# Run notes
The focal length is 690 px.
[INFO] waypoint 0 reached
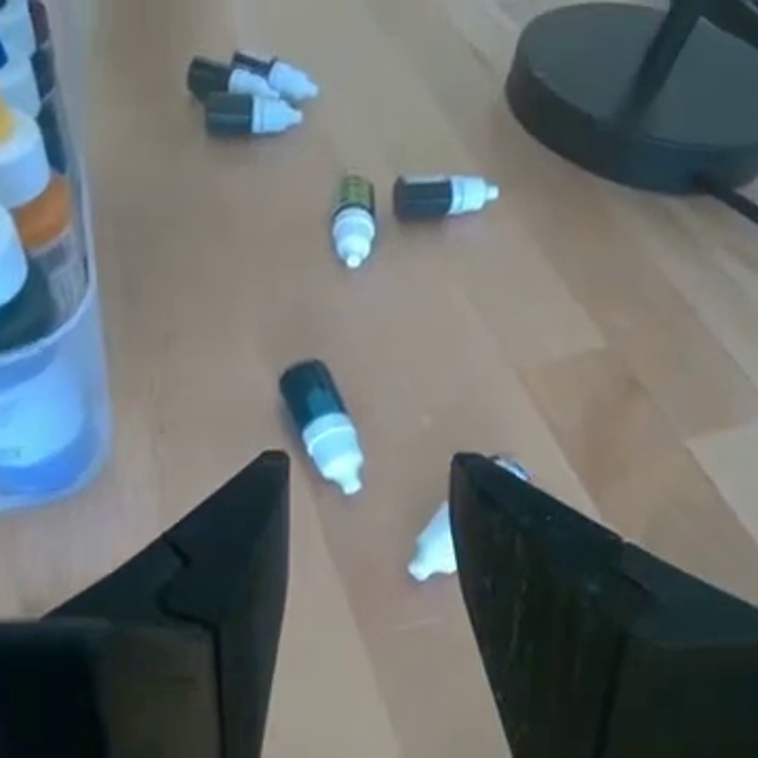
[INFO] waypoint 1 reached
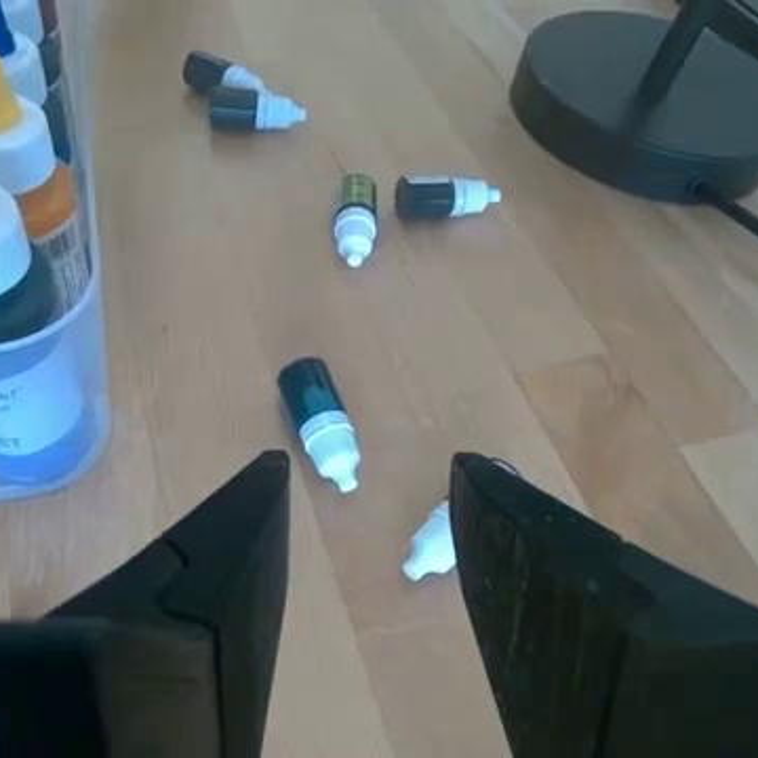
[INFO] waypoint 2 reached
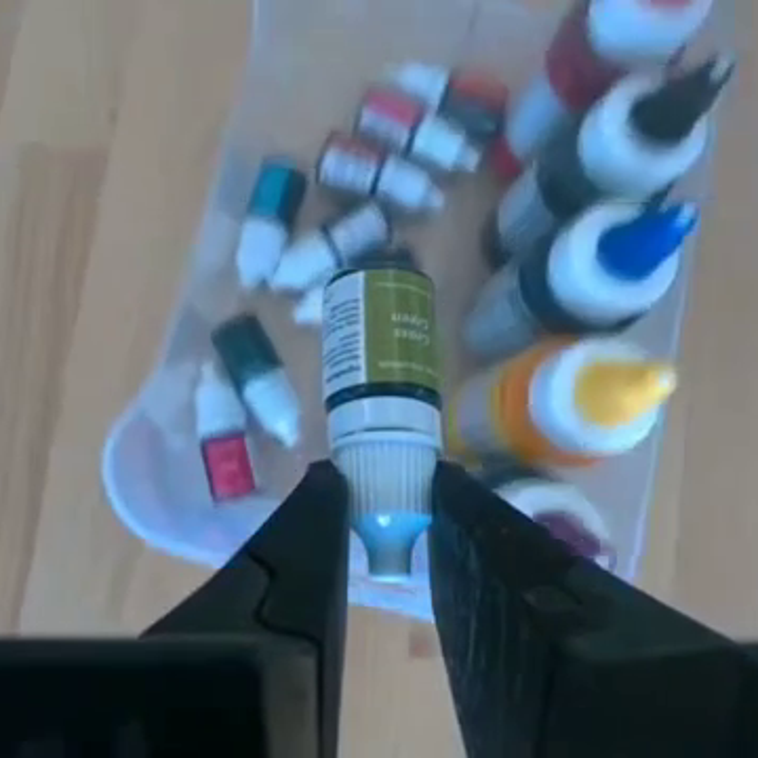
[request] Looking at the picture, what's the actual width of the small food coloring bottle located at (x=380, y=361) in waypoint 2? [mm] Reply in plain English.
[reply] In reality, the small food coloring bottle located at (x=380, y=361) in waypoint 2 is 17 mm wide.
